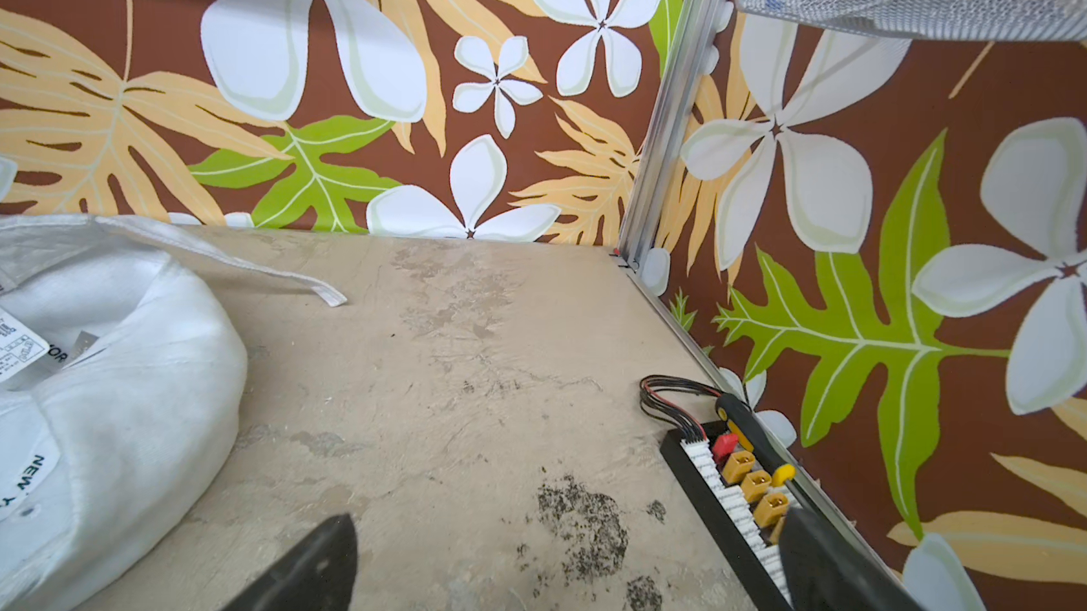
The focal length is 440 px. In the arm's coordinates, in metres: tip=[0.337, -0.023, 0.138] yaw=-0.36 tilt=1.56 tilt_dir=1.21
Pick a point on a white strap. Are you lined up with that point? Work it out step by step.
White strap: at (139, 225)
Going straight down, the gripper lands: below the image
Error right in the image ≈ -0.238 m
Error up in the image ≈ 0.170 m
Image right, in the arm's axes = (cos(yaw), sin(yaw)) = (cos(-0.36), sin(-0.36)) = (0.936, -0.352)
Image up, in the arm's axes = (-sin(yaw), cos(yaw)) = (0.352, 0.936)
Move = error right · image right + error up · image up = -0.238 · (0.936, -0.352) + 0.170 · (0.352, 0.936) = (-0.163, 0.243) m
Target = tip + move = (0.337, -0.023) + (-0.163, 0.243) = (0.174, 0.220) m
Length of the move = √((-0.163)² + 0.243²) = 0.293 m
Lined up (within 0.02 m)? 0.293 ≥ 0.02, so no
